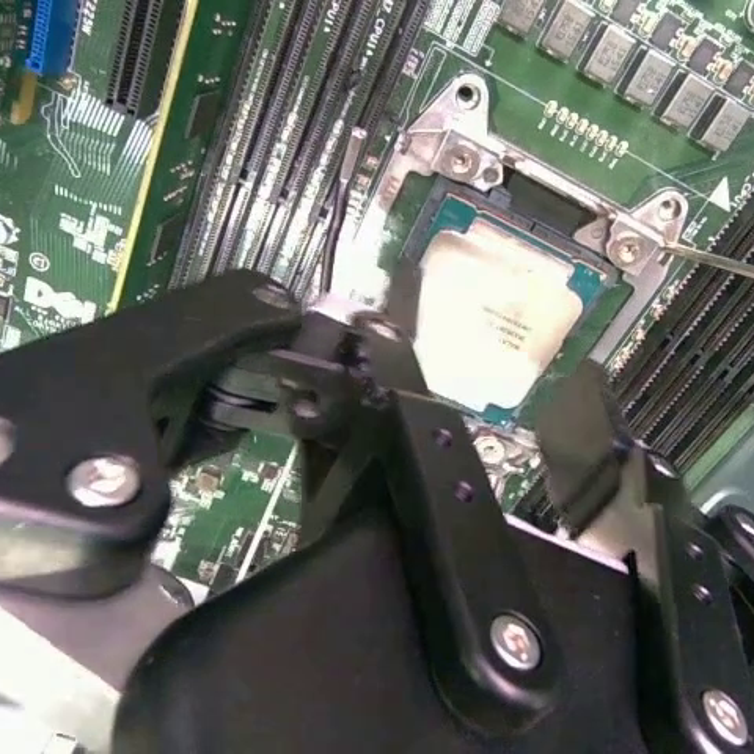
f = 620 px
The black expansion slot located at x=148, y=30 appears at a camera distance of 12.8 cm.
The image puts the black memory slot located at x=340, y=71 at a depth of 13.9 cm.
